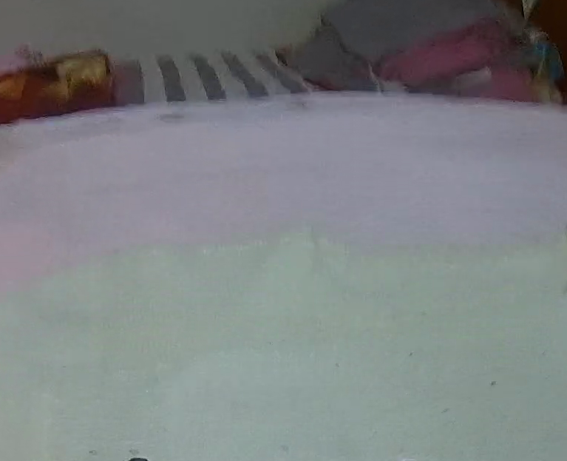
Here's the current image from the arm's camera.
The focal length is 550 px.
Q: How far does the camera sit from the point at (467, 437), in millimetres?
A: 163
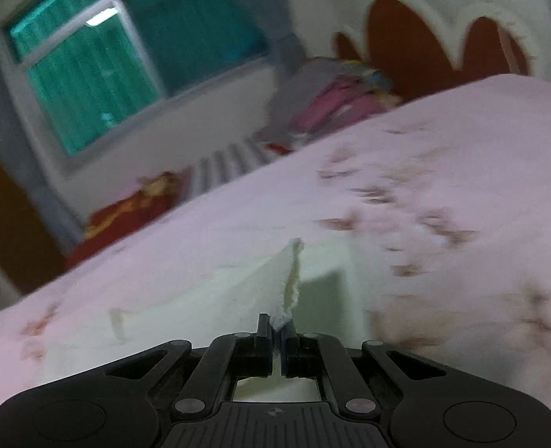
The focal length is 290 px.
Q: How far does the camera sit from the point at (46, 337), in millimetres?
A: 325
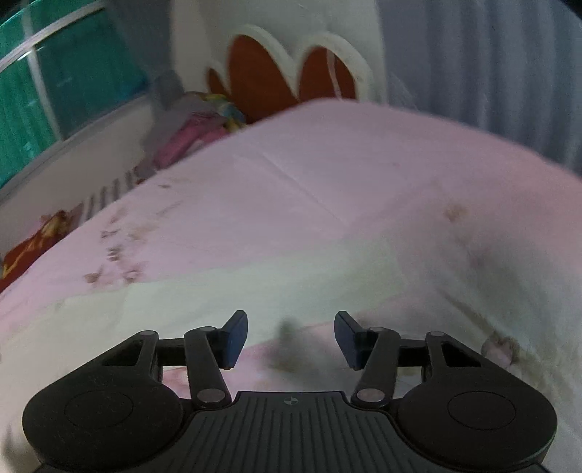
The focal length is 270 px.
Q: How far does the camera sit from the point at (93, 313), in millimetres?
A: 265
